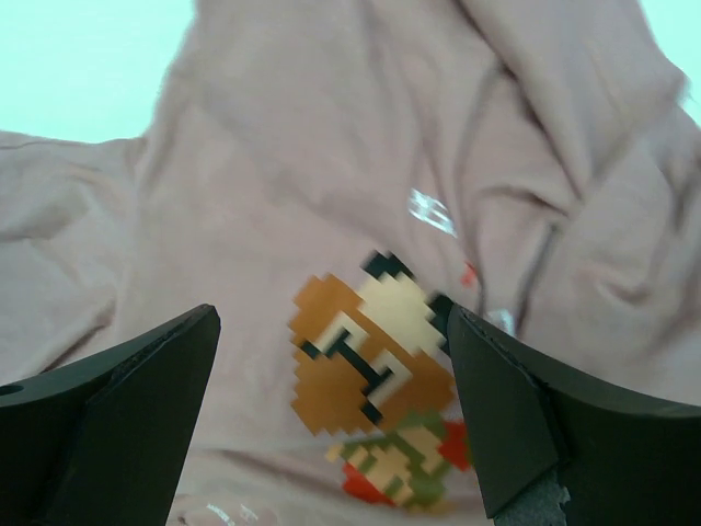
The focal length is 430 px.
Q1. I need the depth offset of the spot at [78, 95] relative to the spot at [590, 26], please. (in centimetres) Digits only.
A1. 6.6

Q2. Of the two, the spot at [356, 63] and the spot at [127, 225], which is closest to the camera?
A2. spot at [356, 63]

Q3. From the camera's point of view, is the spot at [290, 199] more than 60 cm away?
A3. no

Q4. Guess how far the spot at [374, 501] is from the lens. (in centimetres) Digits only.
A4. 26.0

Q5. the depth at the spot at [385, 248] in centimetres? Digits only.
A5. 24.5

